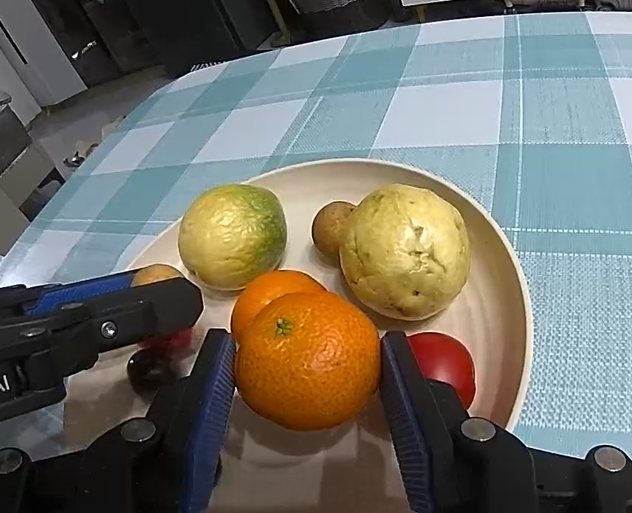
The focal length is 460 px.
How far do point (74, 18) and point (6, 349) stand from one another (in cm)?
311.4

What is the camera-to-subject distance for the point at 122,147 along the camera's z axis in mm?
501

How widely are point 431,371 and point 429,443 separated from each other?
73 millimetres

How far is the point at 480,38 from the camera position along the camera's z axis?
0.37 metres

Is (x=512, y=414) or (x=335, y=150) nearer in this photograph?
(x=512, y=414)

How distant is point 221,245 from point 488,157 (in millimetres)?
168

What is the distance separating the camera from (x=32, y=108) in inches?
123.09

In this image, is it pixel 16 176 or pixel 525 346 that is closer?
pixel 525 346

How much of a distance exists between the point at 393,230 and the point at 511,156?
0.441 feet

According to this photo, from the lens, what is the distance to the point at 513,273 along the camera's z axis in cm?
16.7

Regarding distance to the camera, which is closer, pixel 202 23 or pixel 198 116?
pixel 198 116

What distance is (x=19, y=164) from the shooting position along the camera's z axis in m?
1.54

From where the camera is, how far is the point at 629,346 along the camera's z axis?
0.510 ft

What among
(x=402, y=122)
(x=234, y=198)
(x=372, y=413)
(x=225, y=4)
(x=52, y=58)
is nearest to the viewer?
(x=372, y=413)

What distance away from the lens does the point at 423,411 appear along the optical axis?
8.8 cm

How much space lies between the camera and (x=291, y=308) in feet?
0.41

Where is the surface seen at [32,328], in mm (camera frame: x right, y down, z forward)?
(-91, 24, 124)

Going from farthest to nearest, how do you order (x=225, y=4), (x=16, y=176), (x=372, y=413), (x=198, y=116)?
(x=225, y=4) → (x=16, y=176) → (x=198, y=116) → (x=372, y=413)

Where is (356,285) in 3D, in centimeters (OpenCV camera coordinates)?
(1.7, 1.2, 18.5)

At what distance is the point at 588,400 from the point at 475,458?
114mm

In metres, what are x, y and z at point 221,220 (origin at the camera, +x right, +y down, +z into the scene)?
(-0.046, -0.018, 0.219)

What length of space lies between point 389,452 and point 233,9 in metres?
2.19

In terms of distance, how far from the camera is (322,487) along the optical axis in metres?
0.17
